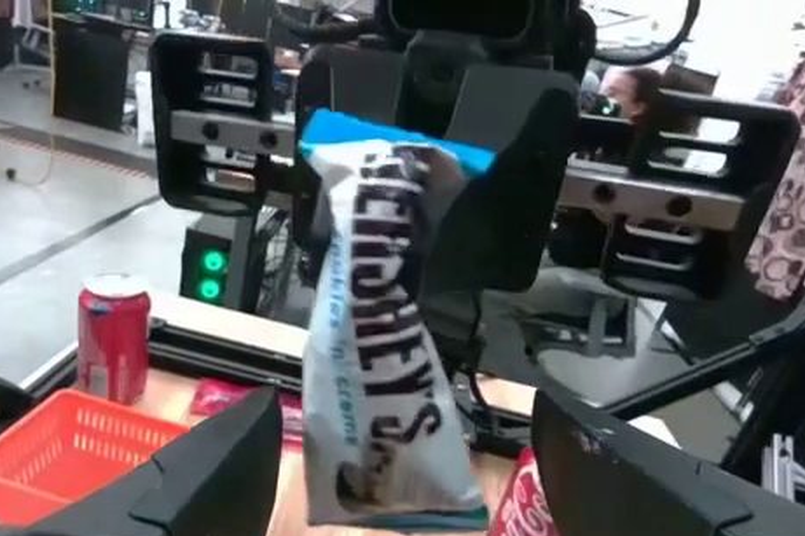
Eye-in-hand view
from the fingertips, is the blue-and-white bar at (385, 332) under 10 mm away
nope
